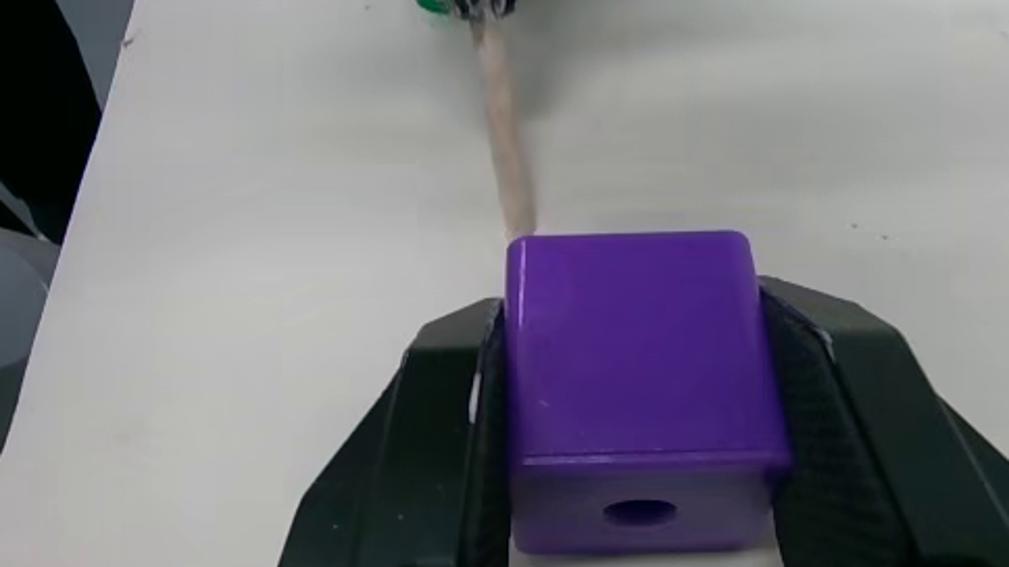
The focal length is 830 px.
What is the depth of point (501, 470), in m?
0.076
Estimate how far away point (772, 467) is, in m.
0.077
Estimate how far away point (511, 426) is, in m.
0.081
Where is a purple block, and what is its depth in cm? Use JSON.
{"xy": [649, 447], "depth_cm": 7.7}
